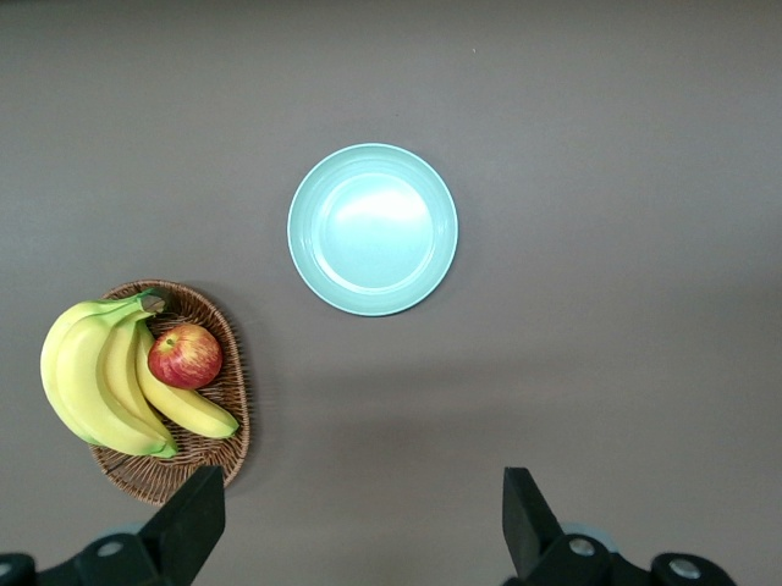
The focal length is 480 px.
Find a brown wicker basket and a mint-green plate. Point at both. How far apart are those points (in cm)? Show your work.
Brown wicker basket: pixel (150, 479), depth ≈ 58.7 cm
Mint-green plate: pixel (373, 226), depth ≈ 56.3 cm
Offset in the image plane ≈ 41.9 cm
Depth offset = 58.7 − 56.3 = 2.4 cm
Total distance = √(offset in the image plane² + depth offset²) = √(41.9² + 2.4²) = 42.0 cm
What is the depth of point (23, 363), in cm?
60.5
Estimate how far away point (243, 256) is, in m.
0.580
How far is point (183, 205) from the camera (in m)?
0.579
